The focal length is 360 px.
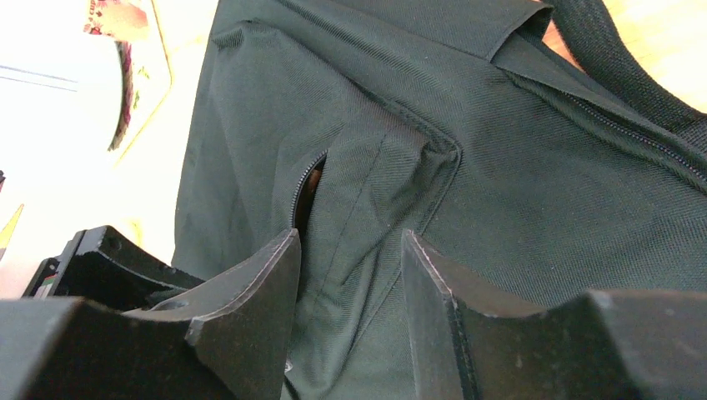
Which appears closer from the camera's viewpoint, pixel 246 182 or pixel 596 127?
pixel 596 127

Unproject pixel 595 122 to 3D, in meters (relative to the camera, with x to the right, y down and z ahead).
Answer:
(0.116, -0.036, 0.168)

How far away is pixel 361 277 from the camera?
21.6 cm

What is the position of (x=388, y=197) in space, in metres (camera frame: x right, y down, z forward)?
(0.021, 0.000, 0.192)

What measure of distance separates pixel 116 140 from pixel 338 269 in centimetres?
59.8

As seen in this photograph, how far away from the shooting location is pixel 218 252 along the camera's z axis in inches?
11.30

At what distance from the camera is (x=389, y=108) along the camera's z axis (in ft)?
0.665

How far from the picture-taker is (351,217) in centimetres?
20.4

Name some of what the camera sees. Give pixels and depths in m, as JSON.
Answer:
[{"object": "zip", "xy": [299, 186], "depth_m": 0.212}]

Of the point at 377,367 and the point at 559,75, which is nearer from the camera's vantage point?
the point at 559,75

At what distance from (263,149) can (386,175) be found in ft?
0.314

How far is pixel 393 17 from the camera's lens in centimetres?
20.4

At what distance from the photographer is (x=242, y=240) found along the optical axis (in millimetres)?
268

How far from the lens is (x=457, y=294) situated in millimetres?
81

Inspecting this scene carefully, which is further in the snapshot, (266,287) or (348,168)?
(348,168)

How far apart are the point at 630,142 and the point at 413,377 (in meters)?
0.175

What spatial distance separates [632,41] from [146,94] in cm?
60.1

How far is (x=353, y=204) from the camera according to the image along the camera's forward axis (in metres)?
0.202
